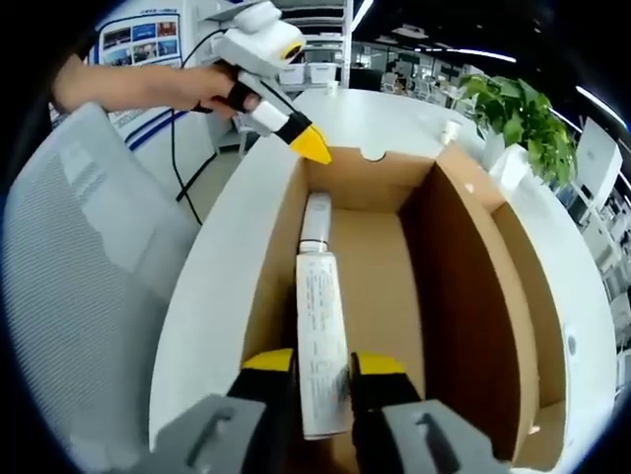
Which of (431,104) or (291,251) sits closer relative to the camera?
(291,251)

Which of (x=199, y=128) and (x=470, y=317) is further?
(x=199, y=128)

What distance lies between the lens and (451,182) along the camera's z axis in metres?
0.172

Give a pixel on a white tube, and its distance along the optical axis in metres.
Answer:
[320,336], 0.106 metres

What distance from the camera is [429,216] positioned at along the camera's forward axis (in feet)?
0.714

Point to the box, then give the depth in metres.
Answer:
[473, 286], 0.133 metres

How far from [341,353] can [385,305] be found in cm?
10.0

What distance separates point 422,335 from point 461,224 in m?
0.108

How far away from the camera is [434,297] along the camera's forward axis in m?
0.187

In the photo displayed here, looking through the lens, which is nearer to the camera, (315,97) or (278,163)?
(278,163)

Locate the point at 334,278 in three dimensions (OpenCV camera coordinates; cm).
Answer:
(0.6, 1.5, 12.6)

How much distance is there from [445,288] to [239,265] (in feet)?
0.707

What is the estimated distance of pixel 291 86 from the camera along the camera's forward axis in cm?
152.6

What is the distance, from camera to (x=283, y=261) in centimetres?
15.5

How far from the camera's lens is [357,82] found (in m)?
1.813

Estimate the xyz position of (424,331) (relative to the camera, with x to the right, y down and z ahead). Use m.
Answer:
(0.095, 0.073, 0.171)

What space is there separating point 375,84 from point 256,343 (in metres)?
2.793

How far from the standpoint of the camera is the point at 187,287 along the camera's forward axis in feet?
0.642

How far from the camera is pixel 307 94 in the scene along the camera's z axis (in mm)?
878
